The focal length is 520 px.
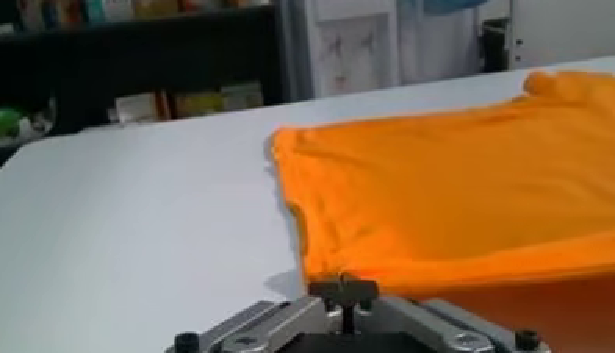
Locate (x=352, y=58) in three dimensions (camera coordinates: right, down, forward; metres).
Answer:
(0.149, -0.387, 1.677)

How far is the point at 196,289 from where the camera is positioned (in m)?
0.36

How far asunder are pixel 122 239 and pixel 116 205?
0.07 meters

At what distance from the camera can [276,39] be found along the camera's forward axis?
5.891ft

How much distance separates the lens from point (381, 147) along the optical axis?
549 mm

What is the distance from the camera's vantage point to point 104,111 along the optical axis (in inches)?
75.57

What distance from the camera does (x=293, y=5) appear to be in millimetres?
1674

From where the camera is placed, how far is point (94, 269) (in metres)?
0.40

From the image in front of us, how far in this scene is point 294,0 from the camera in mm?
1647

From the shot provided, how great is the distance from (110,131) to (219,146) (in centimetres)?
19.4

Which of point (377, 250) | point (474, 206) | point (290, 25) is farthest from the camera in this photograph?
point (290, 25)

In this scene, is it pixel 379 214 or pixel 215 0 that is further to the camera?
pixel 215 0

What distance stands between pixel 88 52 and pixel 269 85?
660 mm

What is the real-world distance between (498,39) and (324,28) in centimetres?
75.4

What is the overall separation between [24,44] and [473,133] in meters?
1.74

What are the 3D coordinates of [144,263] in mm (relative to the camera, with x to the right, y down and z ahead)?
(-124, 66, 396)

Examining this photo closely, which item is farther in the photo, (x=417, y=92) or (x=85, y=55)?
(x=85, y=55)

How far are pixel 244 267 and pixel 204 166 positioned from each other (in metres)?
0.21

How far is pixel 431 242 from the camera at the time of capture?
0.37 metres

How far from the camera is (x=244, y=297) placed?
343 millimetres

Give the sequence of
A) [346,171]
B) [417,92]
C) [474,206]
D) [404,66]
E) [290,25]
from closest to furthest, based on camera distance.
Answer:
[474,206] → [346,171] → [417,92] → [290,25] → [404,66]

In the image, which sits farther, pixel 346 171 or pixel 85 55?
pixel 85 55

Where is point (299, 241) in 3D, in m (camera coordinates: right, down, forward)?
(-0.006, 0.050, 0.400)
